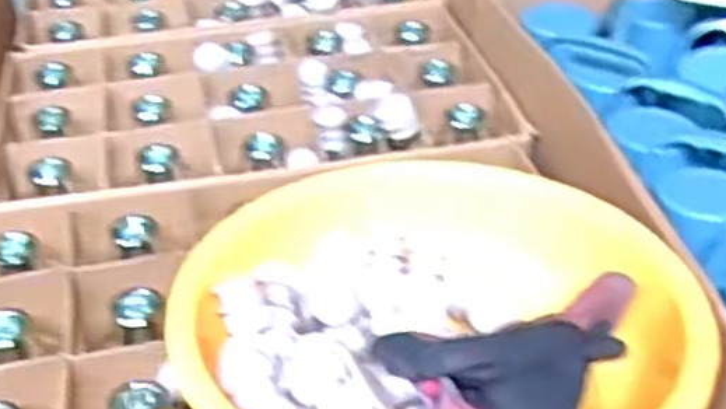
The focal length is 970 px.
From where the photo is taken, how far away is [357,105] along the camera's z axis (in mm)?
1096

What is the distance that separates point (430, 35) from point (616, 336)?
649mm

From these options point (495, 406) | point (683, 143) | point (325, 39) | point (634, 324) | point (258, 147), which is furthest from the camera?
point (325, 39)

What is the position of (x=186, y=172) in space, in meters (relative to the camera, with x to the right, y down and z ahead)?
(-0.189, -0.034, 1.032)

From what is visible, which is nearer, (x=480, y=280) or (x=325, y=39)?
(x=480, y=280)

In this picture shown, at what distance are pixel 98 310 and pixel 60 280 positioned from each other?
0.048m

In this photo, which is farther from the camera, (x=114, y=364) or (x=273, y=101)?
(x=273, y=101)

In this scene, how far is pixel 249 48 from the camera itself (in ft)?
4.090

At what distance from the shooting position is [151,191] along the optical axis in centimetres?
96.5

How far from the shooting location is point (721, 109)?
3.218ft

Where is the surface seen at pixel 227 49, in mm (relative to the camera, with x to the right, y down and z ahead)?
(-171, -195, 1220)

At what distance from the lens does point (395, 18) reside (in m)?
1.293

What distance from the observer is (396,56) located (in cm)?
119.1

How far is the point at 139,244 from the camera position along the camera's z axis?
3.042 feet

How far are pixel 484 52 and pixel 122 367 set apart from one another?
0.630m

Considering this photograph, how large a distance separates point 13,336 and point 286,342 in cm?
26.0

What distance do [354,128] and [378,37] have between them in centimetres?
22.4

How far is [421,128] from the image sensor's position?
107.8 centimetres

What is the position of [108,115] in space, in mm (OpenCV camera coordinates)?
(-298, -104, 1120)

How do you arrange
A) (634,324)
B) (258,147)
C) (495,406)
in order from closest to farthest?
(495,406) → (634,324) → (258,147)

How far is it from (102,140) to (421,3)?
1.632 feet

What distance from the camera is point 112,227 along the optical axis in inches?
36.07

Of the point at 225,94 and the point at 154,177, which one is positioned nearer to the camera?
the point at 154,177
